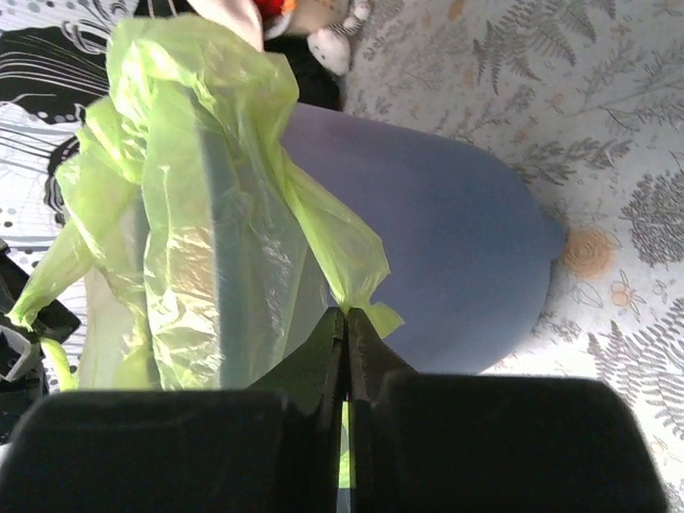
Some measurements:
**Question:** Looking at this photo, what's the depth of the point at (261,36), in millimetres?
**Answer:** 566 mm

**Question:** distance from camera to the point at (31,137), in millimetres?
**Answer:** 670 mm

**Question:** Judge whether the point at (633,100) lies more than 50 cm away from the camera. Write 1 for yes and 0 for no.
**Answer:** 0

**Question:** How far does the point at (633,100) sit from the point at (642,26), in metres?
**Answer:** 0.053 m

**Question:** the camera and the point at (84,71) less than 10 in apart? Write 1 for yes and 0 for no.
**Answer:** 0

